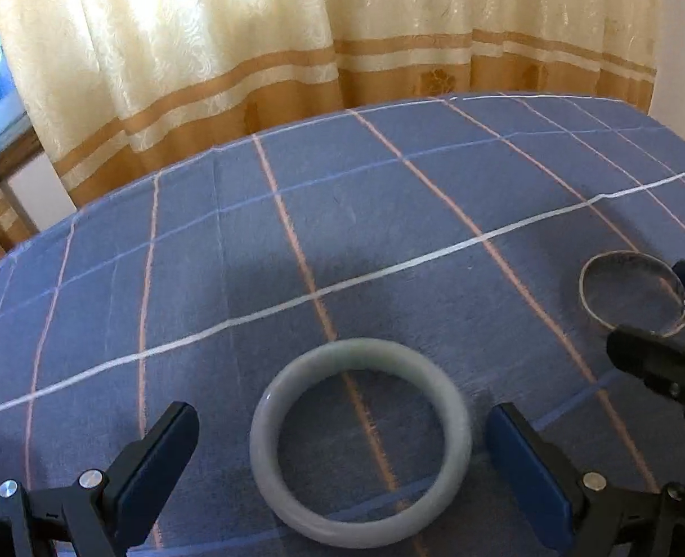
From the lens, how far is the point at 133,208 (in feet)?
0.761

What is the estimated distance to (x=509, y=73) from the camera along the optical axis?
27.64 inches

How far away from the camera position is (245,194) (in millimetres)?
220

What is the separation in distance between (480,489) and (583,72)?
1.116m

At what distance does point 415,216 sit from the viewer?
18.4cm

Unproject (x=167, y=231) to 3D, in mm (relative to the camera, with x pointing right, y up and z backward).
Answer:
(-115, 33, -206)

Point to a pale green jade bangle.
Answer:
(271,458)

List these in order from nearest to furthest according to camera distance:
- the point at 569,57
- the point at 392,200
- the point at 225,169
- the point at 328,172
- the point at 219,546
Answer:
the point at 219,546
the point at 392,200
the point at 328,172
the point at 225,169
the point at 569,57

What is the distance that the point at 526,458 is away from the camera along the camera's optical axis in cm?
7.3

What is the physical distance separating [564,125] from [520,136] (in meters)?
0.077

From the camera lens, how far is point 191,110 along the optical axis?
0.496 metres

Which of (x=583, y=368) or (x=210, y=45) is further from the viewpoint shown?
(x=210, y=45)

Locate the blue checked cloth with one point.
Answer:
(394, 234)

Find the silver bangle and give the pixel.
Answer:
(585,289)

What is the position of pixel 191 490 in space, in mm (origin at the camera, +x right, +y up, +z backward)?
(-55, -75, -99)

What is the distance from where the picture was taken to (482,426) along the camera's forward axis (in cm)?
10.6

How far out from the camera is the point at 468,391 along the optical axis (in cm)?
11.6

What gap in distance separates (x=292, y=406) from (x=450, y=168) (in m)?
0.177

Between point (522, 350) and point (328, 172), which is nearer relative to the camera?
point (522, 350)

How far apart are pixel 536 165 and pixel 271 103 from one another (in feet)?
1.749
